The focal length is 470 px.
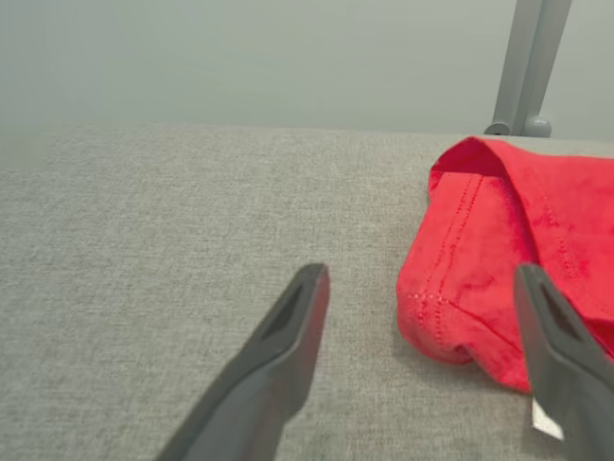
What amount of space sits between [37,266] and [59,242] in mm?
15

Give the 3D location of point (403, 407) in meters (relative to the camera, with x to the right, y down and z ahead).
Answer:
(0.032, 0.059, 0.148)

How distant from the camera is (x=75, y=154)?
30.3cm

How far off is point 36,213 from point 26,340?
0.085 metres

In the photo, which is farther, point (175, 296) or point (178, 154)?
point (178, 154)

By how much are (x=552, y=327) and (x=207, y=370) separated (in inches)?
4.87

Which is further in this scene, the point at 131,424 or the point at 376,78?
the point at 376,78

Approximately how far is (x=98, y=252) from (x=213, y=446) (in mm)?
172

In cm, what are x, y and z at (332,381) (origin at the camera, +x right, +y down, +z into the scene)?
(0.9, 5.2, 15.9)

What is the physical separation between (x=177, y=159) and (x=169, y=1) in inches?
14.21

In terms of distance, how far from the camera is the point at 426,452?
0.136 metres

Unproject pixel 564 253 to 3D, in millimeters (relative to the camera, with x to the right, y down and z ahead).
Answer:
(104, 9, 172)

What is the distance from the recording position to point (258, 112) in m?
0.639

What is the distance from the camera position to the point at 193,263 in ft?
0.694

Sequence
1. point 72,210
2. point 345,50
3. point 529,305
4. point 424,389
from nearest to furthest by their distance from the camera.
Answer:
1. point 529,305
2. point 424,389
3. point 72,210
4. point 345,50

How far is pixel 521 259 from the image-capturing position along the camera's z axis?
171mm

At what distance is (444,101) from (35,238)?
0.506 m

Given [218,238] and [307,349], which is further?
[218,238]

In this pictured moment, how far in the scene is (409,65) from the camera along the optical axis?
578 millimetres

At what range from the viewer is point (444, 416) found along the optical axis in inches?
5.67

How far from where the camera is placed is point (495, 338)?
143 millimetres

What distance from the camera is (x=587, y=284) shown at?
16.3 centimetres

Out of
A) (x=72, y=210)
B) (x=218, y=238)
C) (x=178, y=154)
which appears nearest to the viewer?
(x=218, y=238)
